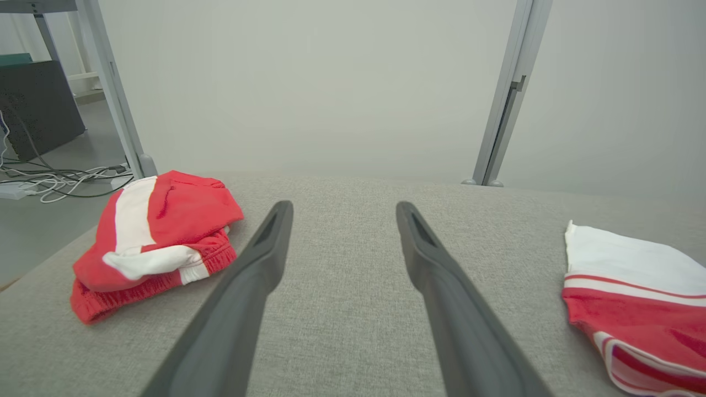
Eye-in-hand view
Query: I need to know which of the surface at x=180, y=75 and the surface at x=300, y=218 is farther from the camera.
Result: The surface at x=180, y=75.
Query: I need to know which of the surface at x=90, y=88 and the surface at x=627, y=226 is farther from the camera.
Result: The surface at x=90, y=88.
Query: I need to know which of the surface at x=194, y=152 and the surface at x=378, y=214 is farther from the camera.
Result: The surface at x=194, y=152.
